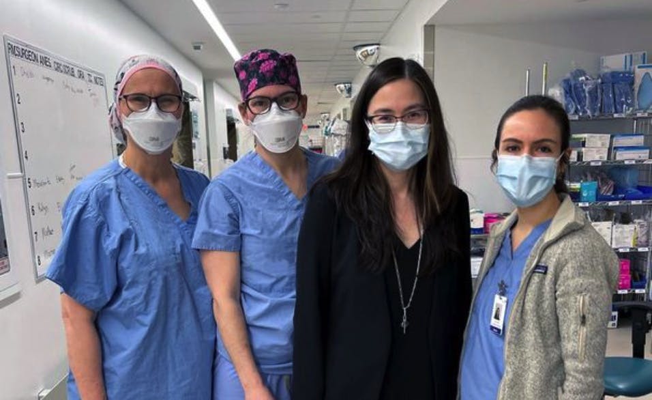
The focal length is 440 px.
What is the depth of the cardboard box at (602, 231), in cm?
347.1
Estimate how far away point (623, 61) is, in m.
3.514
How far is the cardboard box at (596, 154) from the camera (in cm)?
338.3
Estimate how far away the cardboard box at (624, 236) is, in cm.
347.9
